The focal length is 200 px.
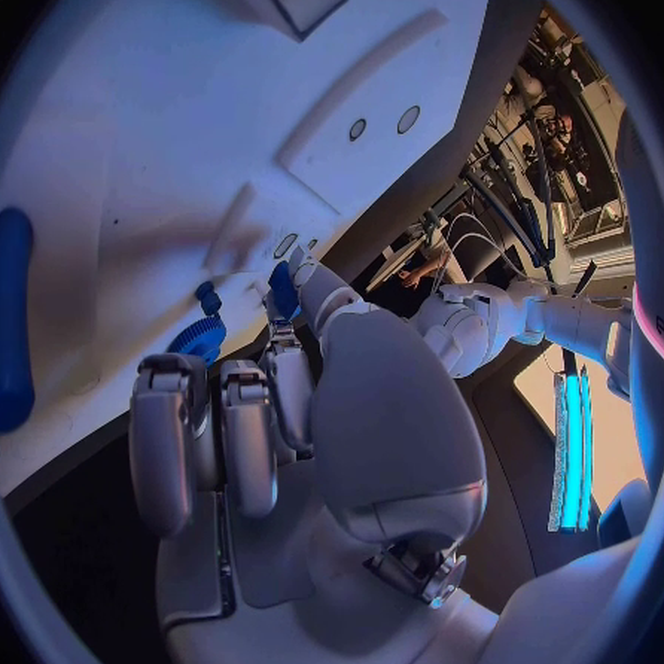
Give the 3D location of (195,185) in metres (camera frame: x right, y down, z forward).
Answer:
(-0.056, -0.050, 0.064)

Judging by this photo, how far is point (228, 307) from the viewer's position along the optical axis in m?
0.170

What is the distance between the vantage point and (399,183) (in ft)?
0.734

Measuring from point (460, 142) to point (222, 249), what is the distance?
1.166 feet

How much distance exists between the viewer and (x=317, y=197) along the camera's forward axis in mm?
129

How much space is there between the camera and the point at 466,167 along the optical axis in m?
0.416

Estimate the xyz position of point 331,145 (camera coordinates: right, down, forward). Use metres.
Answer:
(0.000, -0.081, 0.091)

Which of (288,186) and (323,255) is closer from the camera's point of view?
(288,186)

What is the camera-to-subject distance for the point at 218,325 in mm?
159

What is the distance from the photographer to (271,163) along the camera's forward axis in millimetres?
84

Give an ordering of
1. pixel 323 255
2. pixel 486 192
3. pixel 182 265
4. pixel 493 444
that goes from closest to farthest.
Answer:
pixel 182 265 → pixel 323 255 → pixel 486 192 → pixel 493 444

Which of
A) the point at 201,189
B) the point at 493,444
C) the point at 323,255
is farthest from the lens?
the point at 493,444

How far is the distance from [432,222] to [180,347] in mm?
1440

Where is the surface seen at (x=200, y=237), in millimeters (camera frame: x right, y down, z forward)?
(-68, -40, 87)

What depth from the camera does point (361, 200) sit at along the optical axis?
17.7cm

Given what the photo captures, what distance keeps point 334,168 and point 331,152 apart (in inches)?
0.56

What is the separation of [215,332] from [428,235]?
155.8 cm

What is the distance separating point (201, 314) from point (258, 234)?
7.7 cm

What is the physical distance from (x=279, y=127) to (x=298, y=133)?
0.011 metres

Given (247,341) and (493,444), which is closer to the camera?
(247,341)

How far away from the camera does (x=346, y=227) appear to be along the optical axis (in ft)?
0.696

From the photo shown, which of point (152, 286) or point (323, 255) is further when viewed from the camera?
point (323, 255)

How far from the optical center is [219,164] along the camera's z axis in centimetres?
6.6
